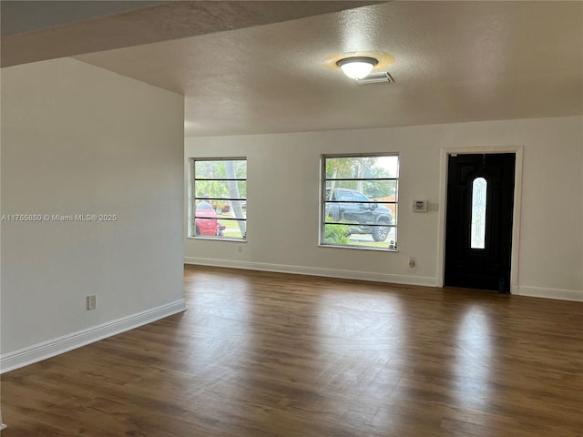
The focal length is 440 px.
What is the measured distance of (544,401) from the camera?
2773 millimetres

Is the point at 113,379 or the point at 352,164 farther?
the point at 352,164

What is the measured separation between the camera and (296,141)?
23.4 ft

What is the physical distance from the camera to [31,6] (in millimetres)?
1754

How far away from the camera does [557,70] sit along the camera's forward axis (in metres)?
3.51

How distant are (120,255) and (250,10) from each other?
3081 millimetres

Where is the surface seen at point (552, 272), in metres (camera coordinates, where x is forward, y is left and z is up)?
(5.70, -3.40, -0.71)

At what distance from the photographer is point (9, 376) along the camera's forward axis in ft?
9.89

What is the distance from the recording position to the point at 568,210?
559 centimetres

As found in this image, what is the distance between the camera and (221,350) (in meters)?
3.62

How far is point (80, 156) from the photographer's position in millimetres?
3557

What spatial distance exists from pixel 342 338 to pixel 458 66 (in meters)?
2.49

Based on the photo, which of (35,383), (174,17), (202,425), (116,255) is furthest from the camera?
(116,255)

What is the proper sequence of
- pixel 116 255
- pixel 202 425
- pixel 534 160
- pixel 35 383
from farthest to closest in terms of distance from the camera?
pixel 534 160
pixel 116 255
pixel 35 383
pixel 202 425

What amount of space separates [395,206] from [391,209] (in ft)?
0.30

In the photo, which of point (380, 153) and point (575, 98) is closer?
point (575, 98)

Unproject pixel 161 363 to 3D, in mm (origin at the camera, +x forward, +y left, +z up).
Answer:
(3320, 985, -1103)

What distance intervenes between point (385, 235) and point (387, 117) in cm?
188

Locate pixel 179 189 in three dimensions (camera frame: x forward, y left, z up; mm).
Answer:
(4641, 1184, 304)

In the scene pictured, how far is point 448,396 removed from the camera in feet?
9.23

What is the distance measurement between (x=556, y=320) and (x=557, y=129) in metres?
2.49

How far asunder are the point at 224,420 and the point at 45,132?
2.43 metres
